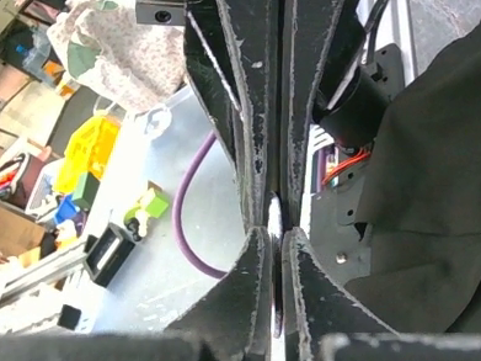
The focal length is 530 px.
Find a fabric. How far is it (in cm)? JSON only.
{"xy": [119, 54], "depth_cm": 82.7}
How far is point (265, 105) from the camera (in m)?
0.15
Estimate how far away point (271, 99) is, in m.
0.15
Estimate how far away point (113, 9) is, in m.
0.81
